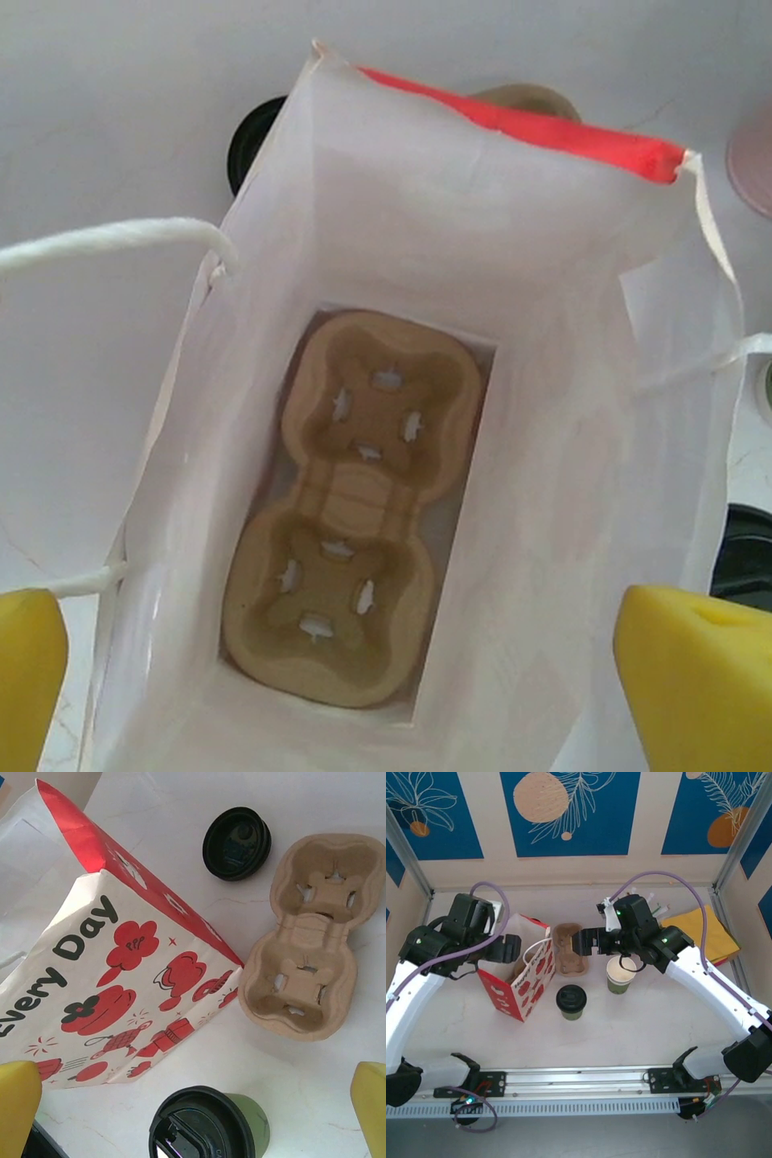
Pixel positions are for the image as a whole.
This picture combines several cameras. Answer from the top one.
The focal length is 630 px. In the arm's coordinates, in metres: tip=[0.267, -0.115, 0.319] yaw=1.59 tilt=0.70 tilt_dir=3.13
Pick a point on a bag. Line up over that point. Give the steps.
Bag: pixel (569, 402)
Where the gripper would land: (328, 566)
Offset right in the image ~ 0.093 m
Offset up in the image ~ 0.064 m
Image right, in the arm's axes = (cos(yaw), sin(yaw)) = (cos(1.59), sin(1.59)) = (-0.019, 1.000)
Image up, in the arm's axes = (-sin(yaw), cos(yaw)) = (-1.000, -0.019)
Move = offset right * image right + offset up * image up = 0.093 * (-0.019, 1.000) + 0.064 * (-1.000, -0.019) = (-0.066, 0.092) m
New position = tip + move = (0.267, -0.115) + (-0.066, 0.092) = (0.201, -0.023) m
Length of the move = sqrt((-0.066)**2 + 0.092**2) = 0.113 m
Already lined up (within 0.02 m)? 0.113 >= 0.02, so no
